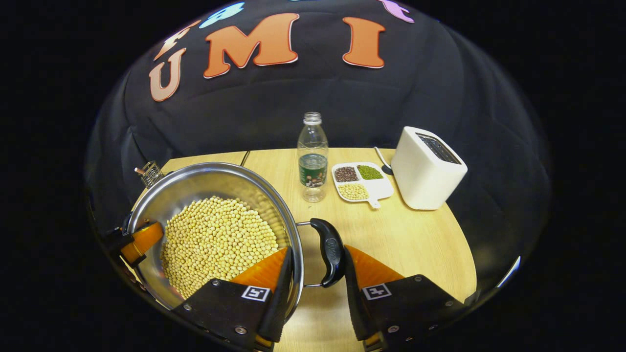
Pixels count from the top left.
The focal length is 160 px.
Which is further off, the spot at (293, 285) or the spot at (248, 278)?
the spot at (293, 285)
Along the viewing direction, how far away is the spot at (333, 268)?
12.1 cm
The spot at (178, 243) closer than 37 cm to the lens? (Y/N)
Y
